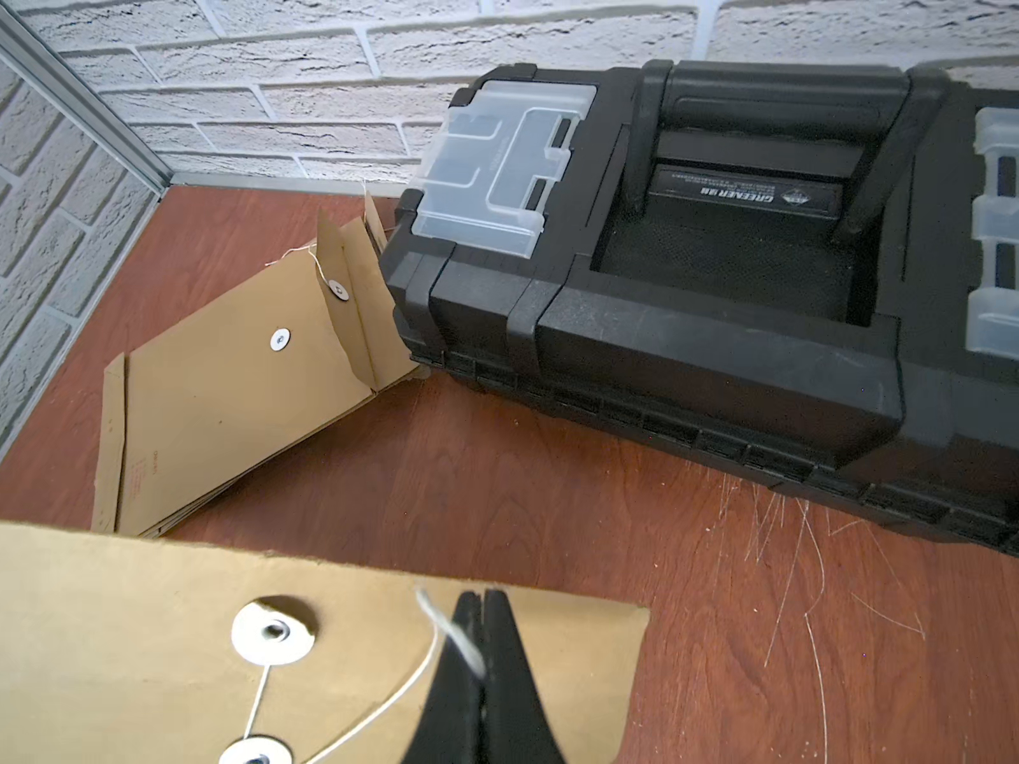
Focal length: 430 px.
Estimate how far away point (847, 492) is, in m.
0.230
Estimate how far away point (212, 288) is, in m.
0.541
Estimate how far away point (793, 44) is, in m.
0.305
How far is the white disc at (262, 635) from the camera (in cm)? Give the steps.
Actual size ≈ 2.3 cm
Edges: (233, 621), (304, 655)
Size in pixels = √((304 − 233)² + (655 − 621)²) = 79 px
Depth = focal length × actual size ÷ size in pixels = 430 × 2.3 ÷ 79 = 12.5 cm
